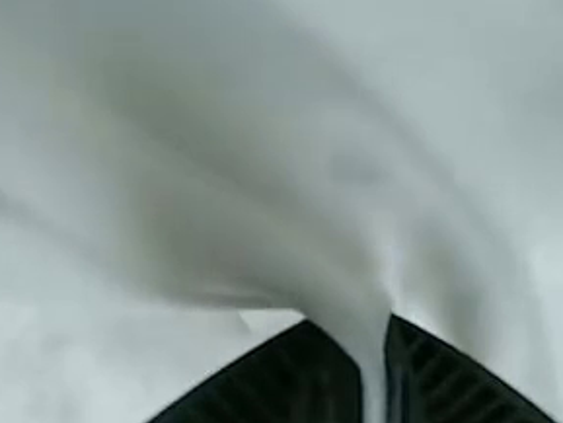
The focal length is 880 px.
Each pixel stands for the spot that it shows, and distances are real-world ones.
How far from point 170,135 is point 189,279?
24 millimetres

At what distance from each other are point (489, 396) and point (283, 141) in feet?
0.167

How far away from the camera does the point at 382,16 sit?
0.427 ft

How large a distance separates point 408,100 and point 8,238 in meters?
0.065

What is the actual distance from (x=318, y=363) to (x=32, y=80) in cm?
5.8

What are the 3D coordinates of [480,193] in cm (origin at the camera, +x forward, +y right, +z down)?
(14.0, 3.2, -0.3)

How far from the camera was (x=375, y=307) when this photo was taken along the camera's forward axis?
0.144m

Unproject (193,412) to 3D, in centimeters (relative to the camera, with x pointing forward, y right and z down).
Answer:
(11.0, -1.1, 2.4)

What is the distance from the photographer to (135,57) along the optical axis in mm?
132

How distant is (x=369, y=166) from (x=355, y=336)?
28 mm

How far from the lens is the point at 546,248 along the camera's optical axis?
14.4 centimetres

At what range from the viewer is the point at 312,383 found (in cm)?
11.7

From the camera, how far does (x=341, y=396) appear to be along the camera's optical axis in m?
0.128

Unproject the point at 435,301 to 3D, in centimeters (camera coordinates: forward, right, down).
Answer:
(14.5, 2.6, 1.5)

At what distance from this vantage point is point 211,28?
13.1cm

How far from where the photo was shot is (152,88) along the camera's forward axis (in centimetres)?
13.4

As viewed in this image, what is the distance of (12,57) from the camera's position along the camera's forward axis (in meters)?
0.133

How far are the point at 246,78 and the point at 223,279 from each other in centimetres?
3.3
